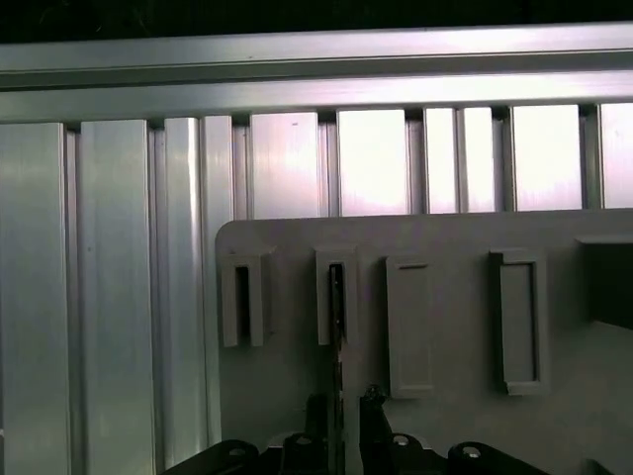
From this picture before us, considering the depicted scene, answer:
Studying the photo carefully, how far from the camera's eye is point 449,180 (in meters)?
0.178

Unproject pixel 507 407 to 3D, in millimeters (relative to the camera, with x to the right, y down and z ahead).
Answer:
(85, 72, 170)

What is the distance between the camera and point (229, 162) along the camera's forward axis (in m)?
0.180

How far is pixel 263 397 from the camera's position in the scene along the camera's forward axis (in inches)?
6.76

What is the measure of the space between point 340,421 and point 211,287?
0.263ft

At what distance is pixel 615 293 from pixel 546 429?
0.067 meters

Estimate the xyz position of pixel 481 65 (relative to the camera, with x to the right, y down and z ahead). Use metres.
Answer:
(0.076, -0.081, 0.179)

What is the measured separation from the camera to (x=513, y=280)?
0.531 ft

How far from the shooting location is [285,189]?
0.179 metres

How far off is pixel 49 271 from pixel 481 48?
22.3 cm

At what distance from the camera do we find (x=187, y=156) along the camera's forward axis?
0.590 feet

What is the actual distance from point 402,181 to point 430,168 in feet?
0.048

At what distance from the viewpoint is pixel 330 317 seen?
160 mm

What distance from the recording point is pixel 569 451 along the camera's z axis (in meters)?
0.170

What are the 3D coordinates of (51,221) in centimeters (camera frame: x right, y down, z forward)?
(-12.2, -1.0, 17.9)

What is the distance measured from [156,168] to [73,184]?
4.0 cm

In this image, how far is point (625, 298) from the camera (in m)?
0.149

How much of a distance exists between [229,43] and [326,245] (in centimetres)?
10.3
